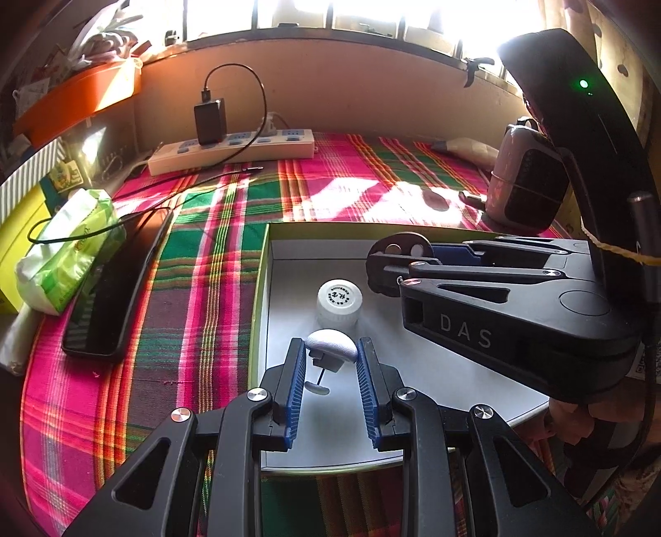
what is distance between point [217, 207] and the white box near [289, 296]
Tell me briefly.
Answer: Somewhere around 14.0cm.
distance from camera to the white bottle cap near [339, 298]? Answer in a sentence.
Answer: It's 14.7cm away.
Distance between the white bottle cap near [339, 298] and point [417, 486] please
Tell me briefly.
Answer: Somewhere around 11.3cm.
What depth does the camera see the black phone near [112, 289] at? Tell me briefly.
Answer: Somewhere near 14.9cm.
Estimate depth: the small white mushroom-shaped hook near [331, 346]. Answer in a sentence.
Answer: I'd estimate 10.7cm.
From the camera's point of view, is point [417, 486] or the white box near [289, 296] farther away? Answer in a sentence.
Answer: The white box near [289, 296], it's more distant.
